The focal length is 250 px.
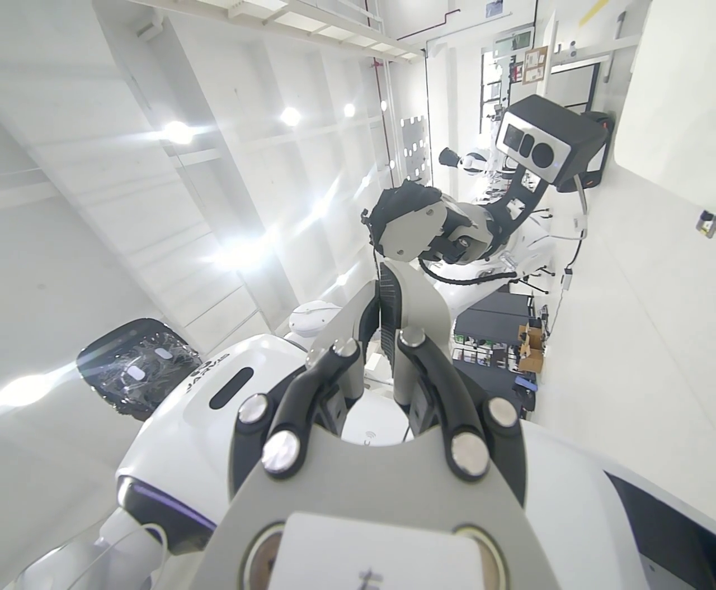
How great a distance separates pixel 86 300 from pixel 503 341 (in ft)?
20.806

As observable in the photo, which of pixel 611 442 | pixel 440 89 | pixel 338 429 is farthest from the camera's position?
pixel 440 89

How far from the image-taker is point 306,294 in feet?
17.463

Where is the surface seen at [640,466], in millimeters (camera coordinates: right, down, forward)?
(1456, 1061, 1383)

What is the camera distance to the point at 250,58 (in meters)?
3.821

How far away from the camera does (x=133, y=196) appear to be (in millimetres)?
3195

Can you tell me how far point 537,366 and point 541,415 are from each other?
2.501 ft

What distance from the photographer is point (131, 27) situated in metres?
3.096

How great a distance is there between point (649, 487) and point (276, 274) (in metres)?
5.110

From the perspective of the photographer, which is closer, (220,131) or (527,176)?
(527,176)

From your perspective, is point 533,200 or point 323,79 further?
point 323,79

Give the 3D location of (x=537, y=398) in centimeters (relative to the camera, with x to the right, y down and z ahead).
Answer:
(261.1, 203.0, 411.8)

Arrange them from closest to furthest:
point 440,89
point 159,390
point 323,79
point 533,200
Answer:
point 533,200 → point 159,390 → point 323,79 → point 440,89

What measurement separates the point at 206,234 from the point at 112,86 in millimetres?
1908

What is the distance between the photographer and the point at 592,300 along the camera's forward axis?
7.676 feet

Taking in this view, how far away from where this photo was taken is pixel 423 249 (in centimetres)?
20.0

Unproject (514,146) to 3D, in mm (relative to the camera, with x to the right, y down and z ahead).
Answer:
(107, -102, 196)

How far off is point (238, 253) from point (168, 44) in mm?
2882

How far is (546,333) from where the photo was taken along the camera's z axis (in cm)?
394.1

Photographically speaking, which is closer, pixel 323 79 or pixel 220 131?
pixel 220 131

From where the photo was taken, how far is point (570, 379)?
2.670 meters

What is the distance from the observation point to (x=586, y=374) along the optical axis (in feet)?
7.488

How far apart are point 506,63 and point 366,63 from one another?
116.44 inches
